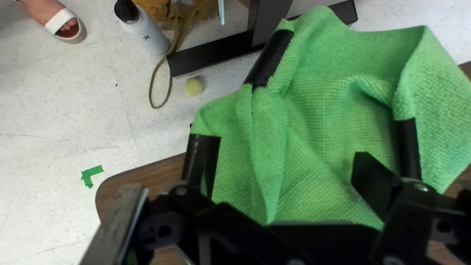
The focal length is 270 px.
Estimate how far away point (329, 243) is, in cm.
8.7
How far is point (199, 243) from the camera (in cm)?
9.6
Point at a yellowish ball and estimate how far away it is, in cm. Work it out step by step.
Pixel: (194, 86)
Opposite edges: (188, 79), (200, 93)
Size in the image = √((200 - 188)² + (93 - 79)²) = 18 px
Actual size ≈ 5.7 cm
Distance = focal length · actual size / size in the image = 270 · 5.7 / 18 = 85.5 cm
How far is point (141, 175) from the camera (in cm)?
18.0
